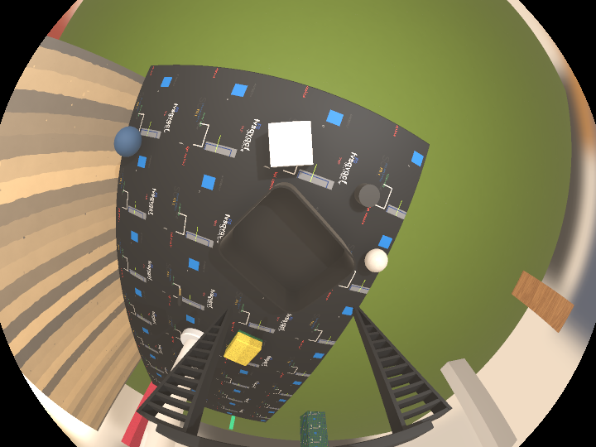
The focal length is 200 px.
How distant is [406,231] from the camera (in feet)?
3.282

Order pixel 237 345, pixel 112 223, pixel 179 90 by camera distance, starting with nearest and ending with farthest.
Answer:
pixel 179 90
pixel 237 345
pixel 112 223

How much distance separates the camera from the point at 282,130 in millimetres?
232

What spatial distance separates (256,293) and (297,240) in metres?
0.133

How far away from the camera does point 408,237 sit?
101.0 centimetres

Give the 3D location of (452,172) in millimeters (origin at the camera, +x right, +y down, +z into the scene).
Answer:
(944, -311, 906)

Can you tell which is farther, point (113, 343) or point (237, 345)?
point (113, 343)

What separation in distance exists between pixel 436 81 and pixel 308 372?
60.73 inches

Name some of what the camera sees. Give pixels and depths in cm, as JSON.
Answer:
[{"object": "plug", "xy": [180, 298], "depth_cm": 33.9}, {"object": "sponge", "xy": [242, 348], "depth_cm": 34.9}, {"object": "block", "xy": [290, 144], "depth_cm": 23.7}, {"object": "ball", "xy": [376, 260], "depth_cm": 28.9}, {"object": "cylinder", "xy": [367, 194], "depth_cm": 27.3}]

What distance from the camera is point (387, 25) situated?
0.653m

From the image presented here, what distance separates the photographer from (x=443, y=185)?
0.927 meters

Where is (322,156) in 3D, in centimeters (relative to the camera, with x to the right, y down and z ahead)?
(3.7, -10.2, 28.1)

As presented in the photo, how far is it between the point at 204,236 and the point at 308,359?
37.7cm

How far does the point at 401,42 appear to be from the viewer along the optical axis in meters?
0.689

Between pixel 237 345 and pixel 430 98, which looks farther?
pixel 430 98

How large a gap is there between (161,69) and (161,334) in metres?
0.639

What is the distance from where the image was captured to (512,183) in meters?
0.908

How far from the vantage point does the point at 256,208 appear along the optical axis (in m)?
0.298
